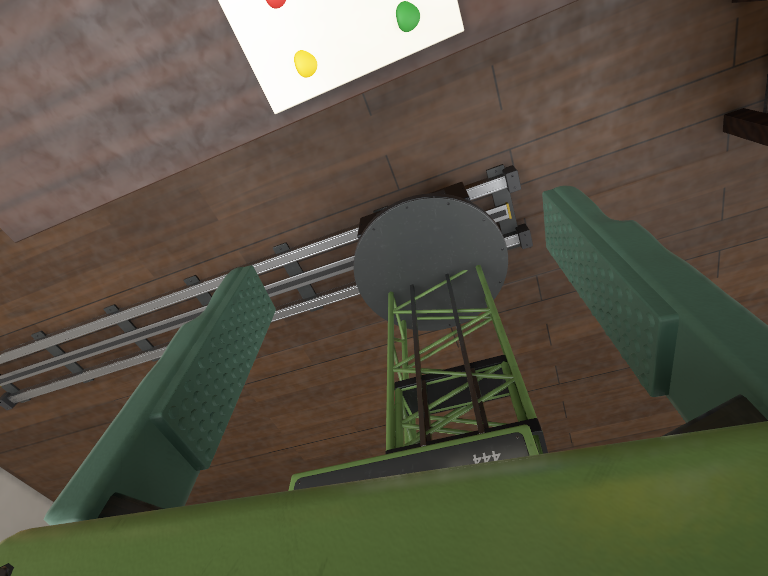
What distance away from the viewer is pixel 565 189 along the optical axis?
4.96 inches

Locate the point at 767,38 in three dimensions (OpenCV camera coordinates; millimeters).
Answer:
(1092, -710, 1134)

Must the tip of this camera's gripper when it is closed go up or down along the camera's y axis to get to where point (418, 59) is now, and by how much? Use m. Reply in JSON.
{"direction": "up", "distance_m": 0.286}

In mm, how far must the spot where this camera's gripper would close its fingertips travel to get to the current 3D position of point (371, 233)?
1071

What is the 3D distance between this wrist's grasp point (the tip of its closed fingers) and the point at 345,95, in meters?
0.474

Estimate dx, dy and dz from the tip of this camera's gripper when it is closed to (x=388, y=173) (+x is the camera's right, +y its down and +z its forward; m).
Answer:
(0.011, -0.381, 1.220)

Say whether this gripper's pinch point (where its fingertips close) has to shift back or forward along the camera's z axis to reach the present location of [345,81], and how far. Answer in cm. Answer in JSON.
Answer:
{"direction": "forward", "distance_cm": 38.1}

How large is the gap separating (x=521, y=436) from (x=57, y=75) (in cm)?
78.0

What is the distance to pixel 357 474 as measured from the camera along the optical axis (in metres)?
0.555

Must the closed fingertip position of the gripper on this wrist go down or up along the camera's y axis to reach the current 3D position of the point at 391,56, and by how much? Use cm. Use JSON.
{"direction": "up", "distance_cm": 28.5}

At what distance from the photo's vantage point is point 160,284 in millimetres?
1633

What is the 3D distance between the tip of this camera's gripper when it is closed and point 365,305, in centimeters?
153.1

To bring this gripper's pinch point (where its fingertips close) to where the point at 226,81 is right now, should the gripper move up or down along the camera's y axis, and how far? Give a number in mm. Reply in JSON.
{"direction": "up", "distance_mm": 267}

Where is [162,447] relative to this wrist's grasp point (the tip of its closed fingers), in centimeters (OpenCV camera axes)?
(-5.6, 4.9, -5.3)

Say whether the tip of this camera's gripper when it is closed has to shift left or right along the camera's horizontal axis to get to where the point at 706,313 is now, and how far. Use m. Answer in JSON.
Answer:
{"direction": "right", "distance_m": 0.052}

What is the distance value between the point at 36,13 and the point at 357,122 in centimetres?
87.4

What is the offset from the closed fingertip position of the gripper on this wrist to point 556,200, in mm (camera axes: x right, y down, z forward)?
(49, -16, -23)

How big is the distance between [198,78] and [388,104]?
2.667 ft

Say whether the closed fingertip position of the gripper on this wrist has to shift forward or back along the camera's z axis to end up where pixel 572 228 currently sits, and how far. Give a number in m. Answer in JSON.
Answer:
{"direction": "back", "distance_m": 0.036}

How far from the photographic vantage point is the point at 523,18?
493 mm
